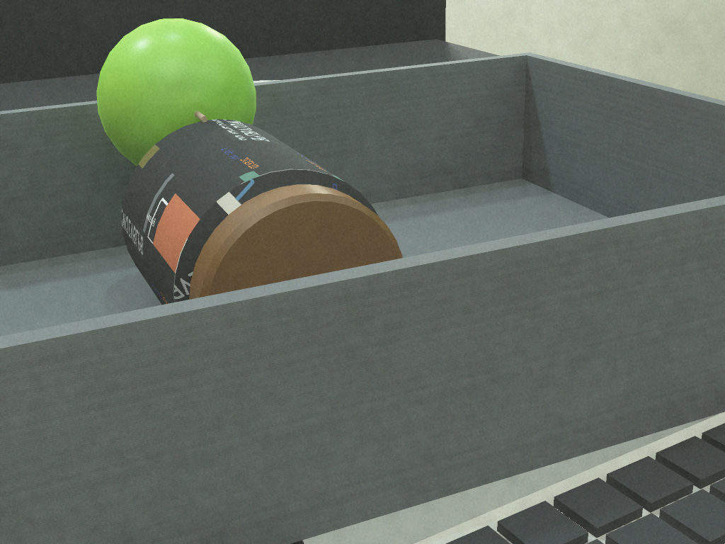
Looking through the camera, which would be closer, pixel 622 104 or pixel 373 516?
pixel 373 516

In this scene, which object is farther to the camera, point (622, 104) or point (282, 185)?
point (622, 104)

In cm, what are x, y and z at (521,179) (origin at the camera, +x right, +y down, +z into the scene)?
(9.4, -5.4, 56.9)

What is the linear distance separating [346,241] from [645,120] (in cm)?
21.5

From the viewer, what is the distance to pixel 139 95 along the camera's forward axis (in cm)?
38.7

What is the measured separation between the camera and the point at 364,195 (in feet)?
1.741

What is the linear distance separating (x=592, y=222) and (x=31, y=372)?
0.522ft

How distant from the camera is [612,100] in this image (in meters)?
0.483

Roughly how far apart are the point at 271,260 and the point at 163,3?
0.721 meters

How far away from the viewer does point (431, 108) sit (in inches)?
20.86

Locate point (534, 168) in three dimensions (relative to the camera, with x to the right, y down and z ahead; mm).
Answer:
(99, -60, 557)

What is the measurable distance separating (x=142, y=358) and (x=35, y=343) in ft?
0.082

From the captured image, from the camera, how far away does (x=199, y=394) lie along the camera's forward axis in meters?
0.239

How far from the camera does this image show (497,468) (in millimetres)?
290

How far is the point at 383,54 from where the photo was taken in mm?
1007

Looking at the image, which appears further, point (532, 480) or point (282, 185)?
point (282, 185)

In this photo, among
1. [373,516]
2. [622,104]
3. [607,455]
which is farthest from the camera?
[622,104]

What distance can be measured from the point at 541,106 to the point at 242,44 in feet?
1.750

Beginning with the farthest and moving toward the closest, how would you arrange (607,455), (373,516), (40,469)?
(607,455), (373,516), (40,469)

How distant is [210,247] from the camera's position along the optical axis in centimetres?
30.2

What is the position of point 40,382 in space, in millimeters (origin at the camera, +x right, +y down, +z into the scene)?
(-74, 25, 221)

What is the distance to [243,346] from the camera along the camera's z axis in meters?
0.240

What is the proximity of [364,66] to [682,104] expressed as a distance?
0.541m
